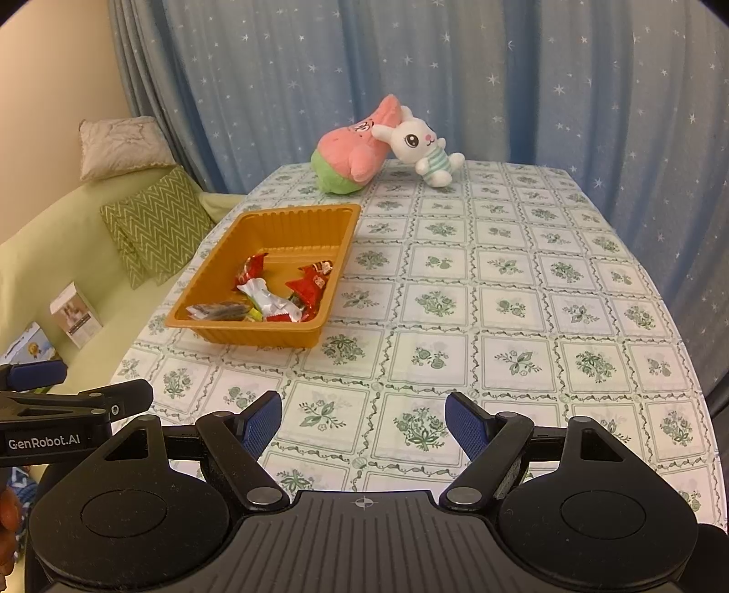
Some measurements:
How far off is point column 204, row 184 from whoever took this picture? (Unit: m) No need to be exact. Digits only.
1.38
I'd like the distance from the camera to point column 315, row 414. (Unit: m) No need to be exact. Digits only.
0.34
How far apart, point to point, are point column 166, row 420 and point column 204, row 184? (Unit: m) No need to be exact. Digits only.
1.37
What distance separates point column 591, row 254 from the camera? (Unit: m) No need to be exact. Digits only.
0.47
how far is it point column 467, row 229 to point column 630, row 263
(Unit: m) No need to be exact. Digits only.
0.30
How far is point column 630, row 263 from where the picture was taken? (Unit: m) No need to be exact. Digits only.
0.44
